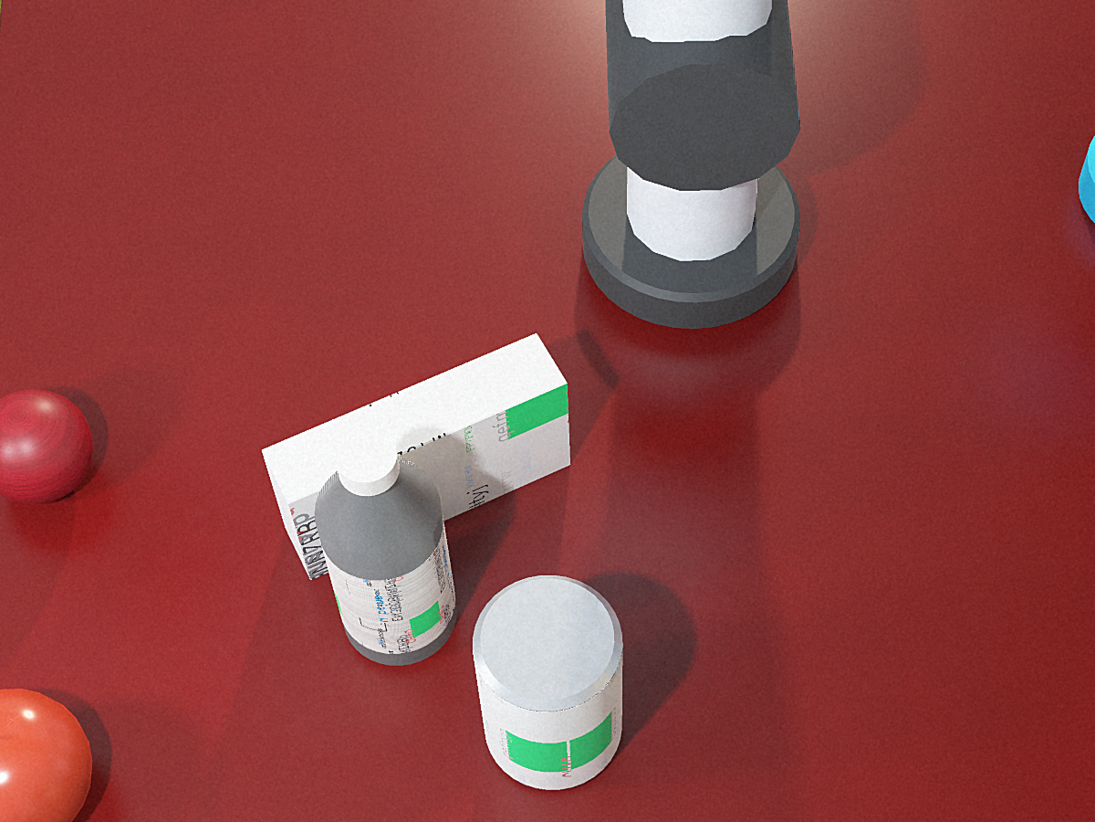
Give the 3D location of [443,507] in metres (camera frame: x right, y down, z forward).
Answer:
(-0.059, 0.055, 1.050)

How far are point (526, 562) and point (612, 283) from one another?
0.622ft

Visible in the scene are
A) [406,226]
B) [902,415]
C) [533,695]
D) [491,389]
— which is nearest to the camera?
[533,695]

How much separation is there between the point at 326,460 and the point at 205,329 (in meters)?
0.201

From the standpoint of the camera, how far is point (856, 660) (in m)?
1.007

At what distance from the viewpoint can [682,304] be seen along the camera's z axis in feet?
3.635

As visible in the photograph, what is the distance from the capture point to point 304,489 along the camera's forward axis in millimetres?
975

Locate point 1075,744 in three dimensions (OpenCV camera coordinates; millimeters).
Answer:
(282, 178, 977)

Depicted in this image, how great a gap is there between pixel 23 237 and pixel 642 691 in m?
0.510

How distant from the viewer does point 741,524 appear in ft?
3.464

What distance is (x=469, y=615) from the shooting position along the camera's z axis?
1030 millimetres

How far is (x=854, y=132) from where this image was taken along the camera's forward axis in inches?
47.86

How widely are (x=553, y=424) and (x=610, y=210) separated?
0.173m

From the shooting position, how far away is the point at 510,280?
115.7 centimetres

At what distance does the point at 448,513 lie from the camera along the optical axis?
1.058 metres

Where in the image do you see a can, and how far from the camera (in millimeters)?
[549,680], 886 millimeters

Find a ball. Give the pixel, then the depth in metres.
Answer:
[42,447], 1.030 metres

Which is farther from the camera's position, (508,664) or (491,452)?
(491,452)

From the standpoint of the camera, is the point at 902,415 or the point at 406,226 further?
the point at 406,226
